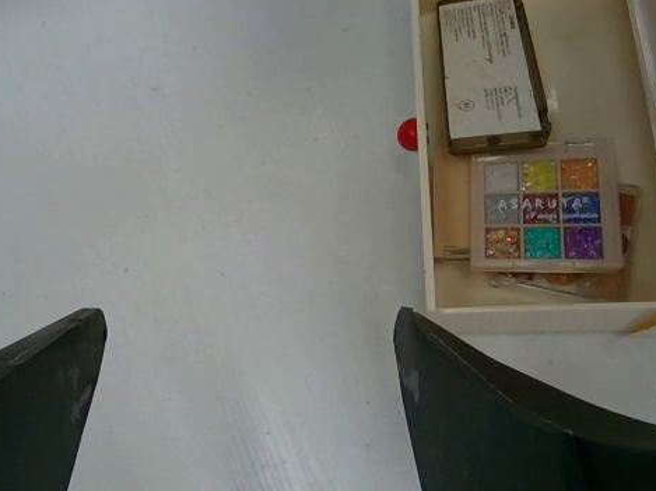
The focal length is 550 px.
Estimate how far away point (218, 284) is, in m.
0.362
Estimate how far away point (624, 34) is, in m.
0.331
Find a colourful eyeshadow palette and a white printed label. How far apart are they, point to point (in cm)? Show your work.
Colourful eyeshadow palette: at (543, 203), depth ≈ 28.7 cm
White printed label: at (490, 95), depth ≈ 30.5 cm
Offset in the image plane ≈ 6.6 cm
Depth offset = 30.5 − 28.7 = 1.8 cm
Straight-line distance = √(offset in the image plane² + depth offset²) = √(6.6² + 1.8²) = 6.8 cm
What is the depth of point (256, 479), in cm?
32.0
